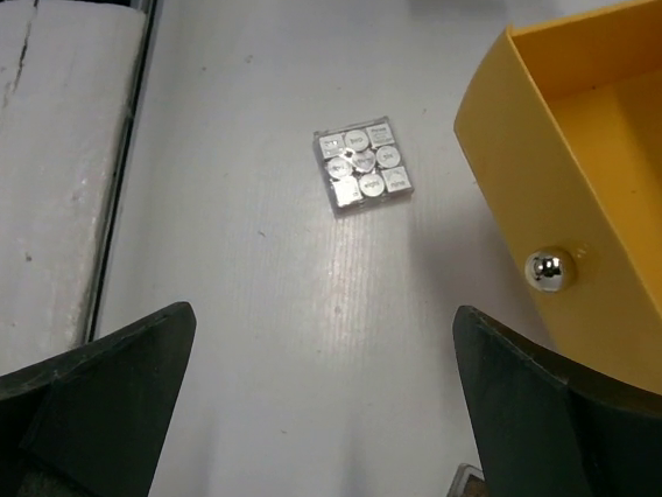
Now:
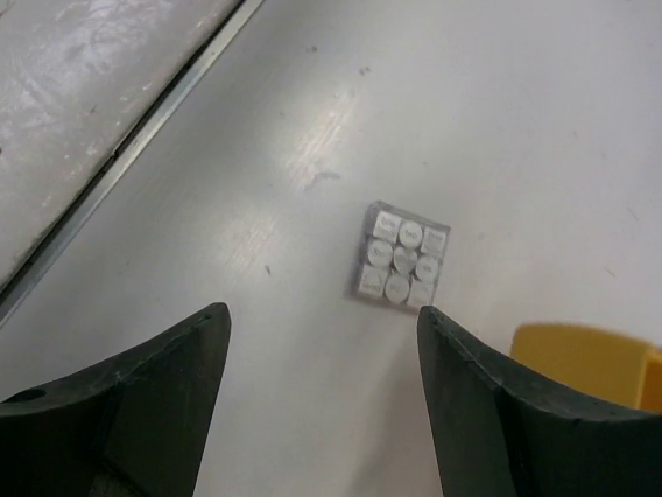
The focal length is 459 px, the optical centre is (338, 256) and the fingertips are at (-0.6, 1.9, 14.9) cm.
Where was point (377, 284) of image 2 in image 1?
[353, 191]
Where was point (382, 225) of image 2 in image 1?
[327, 147]
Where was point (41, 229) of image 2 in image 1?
[84, 289]
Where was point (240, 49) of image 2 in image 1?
[152, 101]
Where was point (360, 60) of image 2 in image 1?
[240, 52]
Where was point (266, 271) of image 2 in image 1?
[260, 235]
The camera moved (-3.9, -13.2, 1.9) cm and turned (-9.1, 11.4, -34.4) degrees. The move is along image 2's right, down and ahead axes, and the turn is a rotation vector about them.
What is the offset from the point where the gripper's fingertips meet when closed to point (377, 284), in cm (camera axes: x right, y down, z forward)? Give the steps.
Same point in image 1: (353, 191)
Lens distortion: small
Corrected for the turn = (353, 191) rotated by (9.1, -11.4, 34.4) degrees = (323, 112)
Disparity in y = 112 - 284 = -172 px
Pixels from centre = 112 - 256 = -144 px
Depth = (focal length * move down - pixels from centre * move ahead) / disparity = (459 * (-13.2) - (-144) * 1.9) / (-172) = (-6058.8 - (-273.6)) / (-172) = -5785.2 / (-172) = 33.6 cm
Right of the camera = (x - centre x) * depth / focal length = (377 - 338) * 33.6 / 459 = 2.9 cm
Down from the camera = (y - centre y) * depth / focal length = (284 - 256) * 33.6 / 459 = 2.0 cm
Offset = (right, down, depth) - fingertips = (2.9, 2.0, 33.6) - (-0.6, 1.9, 14.9) = (3.5, 0.1, 18.7) cm
Would the fingertips close on that exact spot? no
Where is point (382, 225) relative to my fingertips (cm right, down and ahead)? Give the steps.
Same point in image 1: (327, 147)
Lens distortion: small
Corrected for the turn = (327, 147) rotated by (9.1, -11.4, 34.4) degrees = (327, 55)
Disparity in y = 55 - 225 = -170 px
Pixels from centre = 55 - 256 = -201 px
Depth = (focal length * move down - pixels from centre * move ahead) / disparity = (459 * (-13.2) - (-201) * 1.9) / (-170) = (-6058.8 - (-381.9)) / (-170) = -5676.9 / (-170) = 33.4 cm
Right of the camera = (x - centre x) * depth / focal length = (382 - 338) * 33.4 / 459 = 3.2 cm
Down from the camera = (y - centre y) * depth / focal length = (225 - 256) * 33.4 / 459 = -2.3 cm
Offset = (right, down, depth) - fingertips = (3.2, -2.3, 33.4) - (-0.6, 1.9, 14.9) = (3.8, -4.2, 18.5) cm
Would the fingertips close on that exact spot? no
